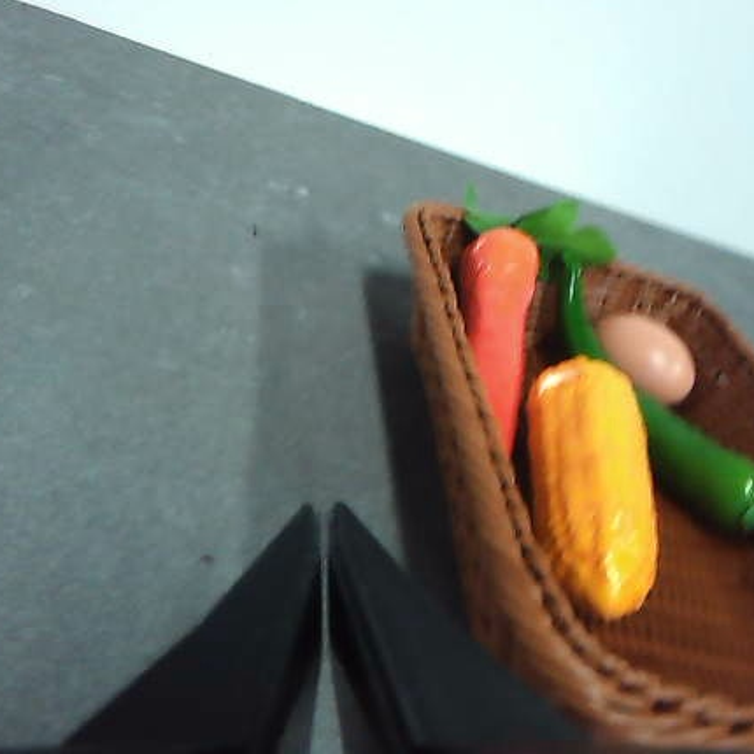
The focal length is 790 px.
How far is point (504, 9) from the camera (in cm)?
67.5
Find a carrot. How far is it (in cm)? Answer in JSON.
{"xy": [500, 325], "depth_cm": 37.1}
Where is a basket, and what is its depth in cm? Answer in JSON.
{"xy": [470, 493], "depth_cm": 25.2}
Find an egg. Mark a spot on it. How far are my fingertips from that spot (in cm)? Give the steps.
Where the fingertips would meet: at (331, 525), depth ≈ 12.3 cm
Egg: at (646, 356), depth ≈ 41.8 cm
Forward = object depth − fingertip depth = 41.8 − 12.3 = 29.5 cm
Right of the fingertips ≈ 16.7 cm
Down from the fingertips ≈ -1.8 cm
Total distance = √(forward² + right² + down²) = √(29.5² + 16.7² + (-1.8)²) = 33.9 cm
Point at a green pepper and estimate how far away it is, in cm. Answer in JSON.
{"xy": [698, 465], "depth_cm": 35.8}
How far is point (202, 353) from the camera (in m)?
0.36
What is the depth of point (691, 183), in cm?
76.9
